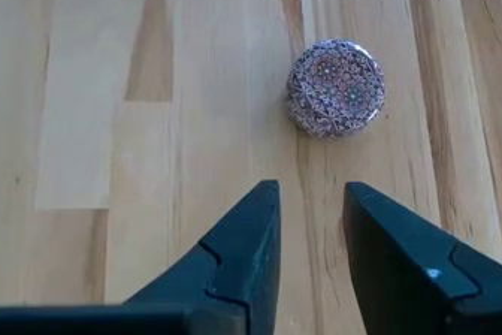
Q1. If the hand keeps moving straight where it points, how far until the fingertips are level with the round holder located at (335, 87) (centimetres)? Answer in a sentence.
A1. The forward offset of the round holder located at (335, 87) from the gripper's fingertips along the tool axis is 19.9 cm.

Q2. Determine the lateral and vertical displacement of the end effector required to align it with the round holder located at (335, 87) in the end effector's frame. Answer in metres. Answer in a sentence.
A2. The alignment correction needed for the round holder located at (335, 87) in gripper coordinates is 0.028 m right and 0.035 m down.

